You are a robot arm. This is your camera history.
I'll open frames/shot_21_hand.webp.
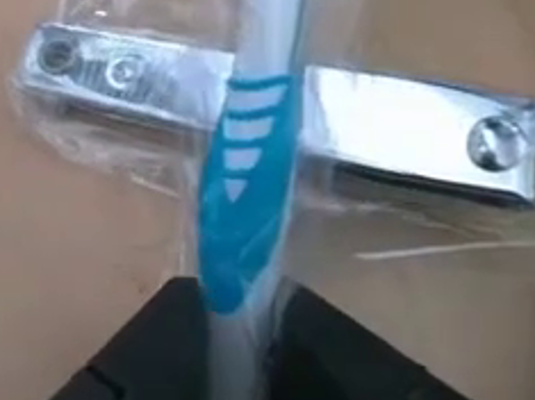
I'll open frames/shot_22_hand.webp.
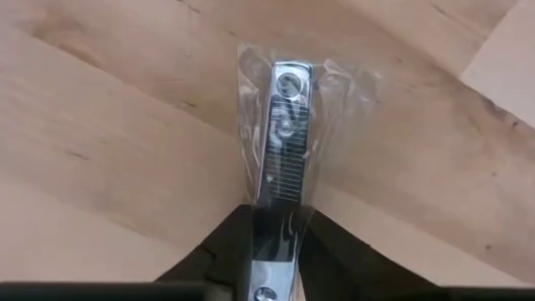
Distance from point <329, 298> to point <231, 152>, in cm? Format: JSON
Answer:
{"answer_cm": 4.8}
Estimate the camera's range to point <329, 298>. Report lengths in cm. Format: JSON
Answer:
{"answer_cm": 7.4}
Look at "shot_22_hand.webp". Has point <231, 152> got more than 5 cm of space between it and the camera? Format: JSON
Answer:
{"answer": true}
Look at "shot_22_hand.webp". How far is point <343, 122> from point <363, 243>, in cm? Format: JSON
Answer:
{"answer_cm": 3.6}
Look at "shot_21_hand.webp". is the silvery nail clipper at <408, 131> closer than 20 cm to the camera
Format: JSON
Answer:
{"answer": true}
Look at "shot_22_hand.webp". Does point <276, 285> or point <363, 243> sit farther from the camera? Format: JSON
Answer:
{"answer": "point <276, 285>"}
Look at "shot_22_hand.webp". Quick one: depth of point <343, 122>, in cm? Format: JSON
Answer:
{"answer_cm": 9.7}
